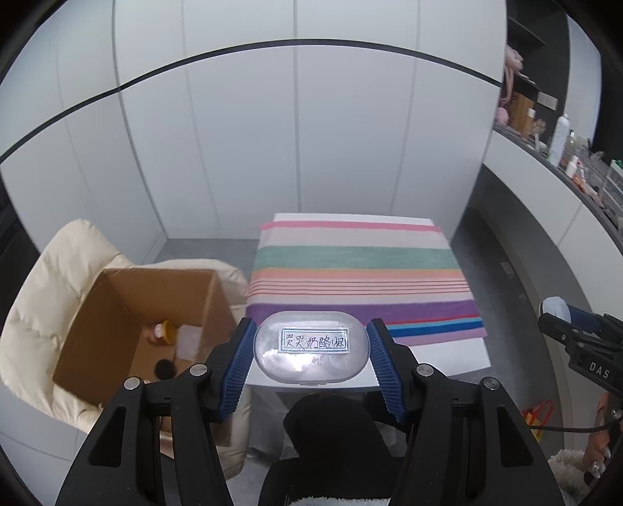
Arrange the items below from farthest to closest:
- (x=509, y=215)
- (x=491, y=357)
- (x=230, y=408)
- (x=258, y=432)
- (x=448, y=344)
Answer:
1. (x=509, y=215)
2. (x=491, y=357)
3. (x=258, y=432)
4. (x=448, y=344)
5. (x=230, y=408)

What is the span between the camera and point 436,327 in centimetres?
47.9

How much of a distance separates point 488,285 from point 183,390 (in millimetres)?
1499

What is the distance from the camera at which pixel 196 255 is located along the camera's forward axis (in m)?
1.269

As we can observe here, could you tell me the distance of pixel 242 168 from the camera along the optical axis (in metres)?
1.022

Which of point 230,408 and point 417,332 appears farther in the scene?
point 417,332

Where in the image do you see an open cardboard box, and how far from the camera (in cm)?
[136,318], 47.7 cm

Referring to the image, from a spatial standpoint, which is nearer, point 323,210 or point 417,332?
point 417,332

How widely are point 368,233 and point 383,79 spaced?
24.86 inches

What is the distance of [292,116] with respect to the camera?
839mm

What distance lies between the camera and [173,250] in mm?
1296

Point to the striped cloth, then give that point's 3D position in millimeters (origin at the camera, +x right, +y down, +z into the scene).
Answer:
[361, 272], at (129, 22, 592)

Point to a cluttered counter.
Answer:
[564, 155]

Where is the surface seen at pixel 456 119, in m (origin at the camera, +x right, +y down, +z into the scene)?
(0.632, -0.625, 0.754)

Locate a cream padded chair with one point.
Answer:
[39, 295]

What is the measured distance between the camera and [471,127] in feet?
2.490

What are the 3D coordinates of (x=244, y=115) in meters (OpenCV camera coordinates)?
(-0.275, -0.620, 0.834)

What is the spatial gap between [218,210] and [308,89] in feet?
2.537

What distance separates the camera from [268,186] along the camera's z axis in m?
1.089

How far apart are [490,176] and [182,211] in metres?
2.219

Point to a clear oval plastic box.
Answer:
[311, 346]

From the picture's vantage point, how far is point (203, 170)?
1.026 metres

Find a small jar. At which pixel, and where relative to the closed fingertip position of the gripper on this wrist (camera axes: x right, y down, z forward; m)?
(161, 331), offset (-0.330, 0.115, 0.313)
